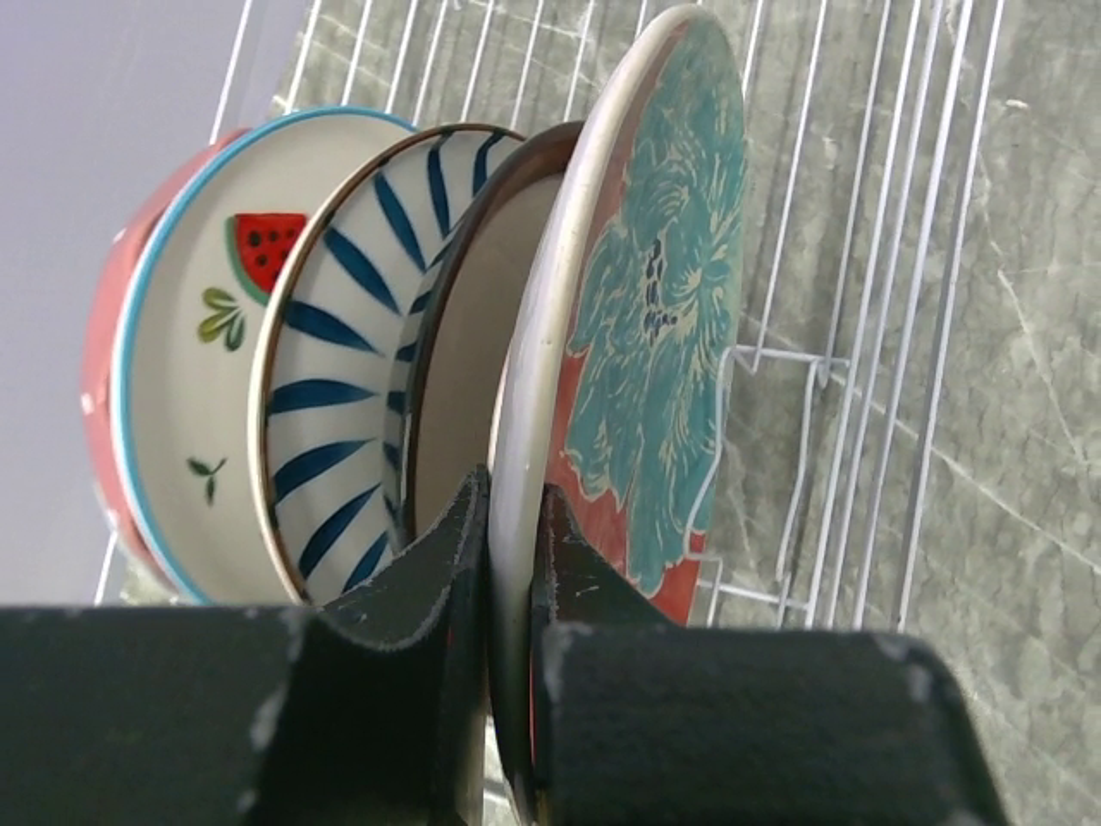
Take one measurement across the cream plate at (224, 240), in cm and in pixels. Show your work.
Physical span ≈ 15.3 cm
Opposite edges: (175, 585), (293, 116)
Apparent span = √((293 - 175)² + (585 - 116)²) = 484 px
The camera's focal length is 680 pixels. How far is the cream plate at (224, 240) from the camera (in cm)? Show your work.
Depth = focal length × physical span / apparent span = 680 × 15.3 / 484 = 21.5 cm
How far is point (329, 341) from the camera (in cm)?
20.0
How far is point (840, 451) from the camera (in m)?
0.321
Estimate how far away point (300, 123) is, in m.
0.218
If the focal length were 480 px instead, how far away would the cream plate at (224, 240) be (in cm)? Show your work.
Depth = focal length × physical span / apparent span = 480 × 15.3 / 484 = 15.2 cm
